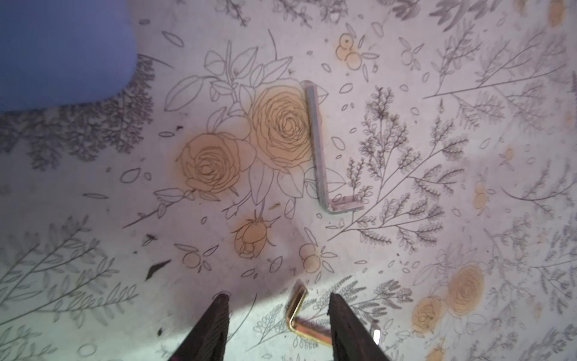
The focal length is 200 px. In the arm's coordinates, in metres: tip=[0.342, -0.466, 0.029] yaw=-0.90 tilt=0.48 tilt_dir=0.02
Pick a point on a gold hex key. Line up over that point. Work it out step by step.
Gold hex key: at (310, 333)
Where the gripper would land: (269, 286)
Gap right in the image ≈ 0.025 m
Gap up in the image ≈ -0.031 m
Image right, in the arm's axes = (cos(yaw), sin(yaw)) = (cos(-0.90), sin(-0.90)) = (0.622, -0.783)
Image up, in the arm's axes = (-sin(yaw), cos(yaw)) = (0.783, 0.622)
Move = gap right × image right + gap up × image up = 0.025 × (0.622, -0.783) + (-0.031) × (0.783, 0.622) = (-0.009, -0.039) m
New position = tip + move = (0.342, -0.466) + (-0.009, -0.039) = (0.333, -0.505) m
Length of the move = √((-0.009)² + (-0.039)²) = 0.040 m
Lined up before moving (within 0.02 m)? 0.040 ≥ 0.02, so no
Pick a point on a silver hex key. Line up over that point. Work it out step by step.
Silver hex key: at (319, 146)
Where the gripper would land: (269, 286)
Gap right in the image ≈ 0.026 m
Gap up in the image ≈ 0.070 m
Image right, in the arm's axes = (cos(yaw), sin(yaw)) = (cos(-0.90), sin(-0.90)) = (0.622, -0.783)
Image up, in the arm's axes = (-sin(yaw), cos(yaw)) = (0.783, 0.622)
Move = gap right × image right + gap up × image up = 0.026 × (0.622, -0.783) + 0.070 × (0.783, 0.622) = (0.071, 0.023) m
New position = tip + move = (0.342, -0.466) + (0.071, 0.023) = (0.413, -0.443) m
Length of the move = √(0.071² + 0.023²) = 0.075 m
Lined up before moving (within 0.02 m)? 0.075 ≥ 0.02, so no
